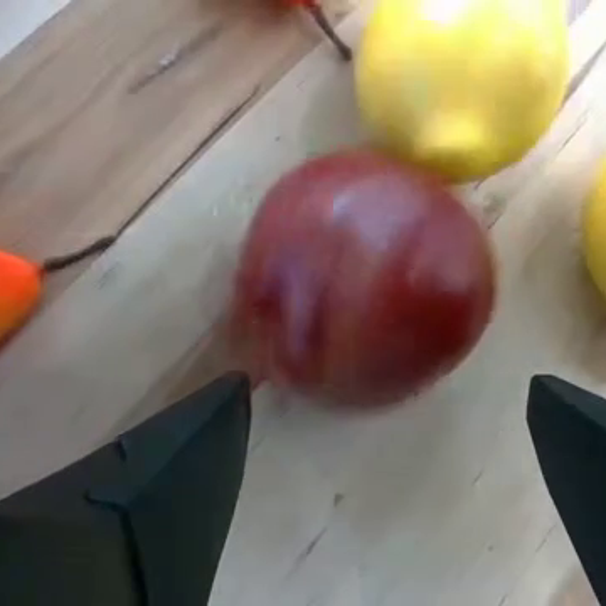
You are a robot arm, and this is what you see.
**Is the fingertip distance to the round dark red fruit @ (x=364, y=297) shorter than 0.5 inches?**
no

